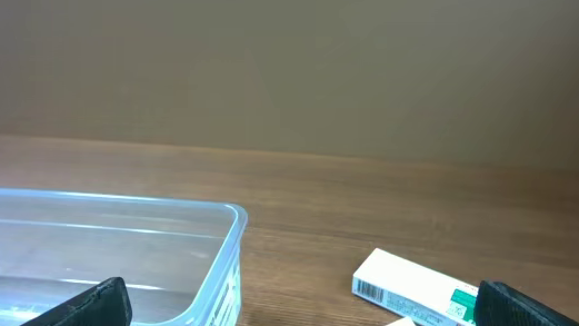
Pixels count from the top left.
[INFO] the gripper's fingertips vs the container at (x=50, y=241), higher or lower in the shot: lower
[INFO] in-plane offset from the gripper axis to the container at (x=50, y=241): left 24.4 centimetres, down 13.1 centimetres
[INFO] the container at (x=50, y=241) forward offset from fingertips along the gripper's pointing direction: 19.7 centimetres
